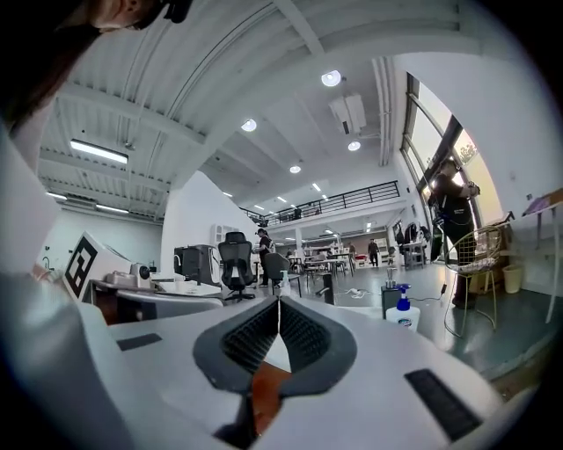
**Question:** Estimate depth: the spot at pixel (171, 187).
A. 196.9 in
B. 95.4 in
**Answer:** B. 95.4 in

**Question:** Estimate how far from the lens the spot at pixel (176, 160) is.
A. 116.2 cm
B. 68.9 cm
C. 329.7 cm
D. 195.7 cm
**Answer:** D. 195.7 cm

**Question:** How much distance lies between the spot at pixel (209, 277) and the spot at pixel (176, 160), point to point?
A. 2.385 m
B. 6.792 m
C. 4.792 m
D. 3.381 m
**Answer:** A. 2.385 m

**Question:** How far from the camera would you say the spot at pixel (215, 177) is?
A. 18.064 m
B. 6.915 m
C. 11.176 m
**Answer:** B. 6.915 m

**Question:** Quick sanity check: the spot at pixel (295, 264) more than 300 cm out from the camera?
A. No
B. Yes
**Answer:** B. Yes

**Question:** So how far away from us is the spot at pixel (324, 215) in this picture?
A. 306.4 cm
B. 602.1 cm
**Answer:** B. 602.1 cm

